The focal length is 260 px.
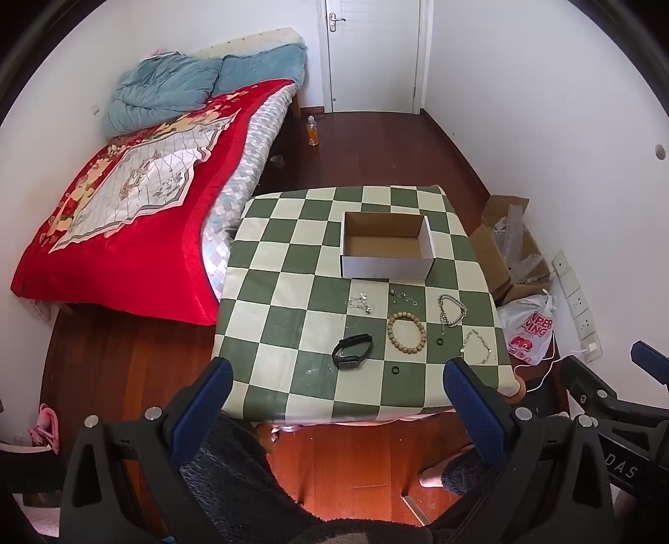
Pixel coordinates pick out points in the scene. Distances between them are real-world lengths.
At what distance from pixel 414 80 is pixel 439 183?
1.319 meters

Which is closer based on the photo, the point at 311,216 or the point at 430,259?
the point at 430,259

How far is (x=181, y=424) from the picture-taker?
0.204 feet

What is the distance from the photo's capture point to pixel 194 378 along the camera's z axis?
2.731ft

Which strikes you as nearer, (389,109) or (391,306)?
(391,306)

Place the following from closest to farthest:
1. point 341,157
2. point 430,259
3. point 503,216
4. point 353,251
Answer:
point 430,259 → point 353,251 → point 503,216 → point 341,157

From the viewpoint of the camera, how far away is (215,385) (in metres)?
0.089

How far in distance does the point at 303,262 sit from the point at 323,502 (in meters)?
0.744

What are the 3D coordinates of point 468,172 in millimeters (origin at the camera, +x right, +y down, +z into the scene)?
(884, -748, 1447)

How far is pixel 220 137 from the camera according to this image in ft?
2.801

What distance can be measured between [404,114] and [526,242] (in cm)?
188.5

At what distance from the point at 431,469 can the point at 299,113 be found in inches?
105.70

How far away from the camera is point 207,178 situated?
68.8 cm

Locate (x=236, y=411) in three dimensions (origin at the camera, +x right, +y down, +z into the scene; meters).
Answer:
(-0.174, 0.223, 0.382)

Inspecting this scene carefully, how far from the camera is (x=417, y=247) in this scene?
0.557 metres

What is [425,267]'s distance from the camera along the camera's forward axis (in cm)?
47.6

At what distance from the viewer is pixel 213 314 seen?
693mm
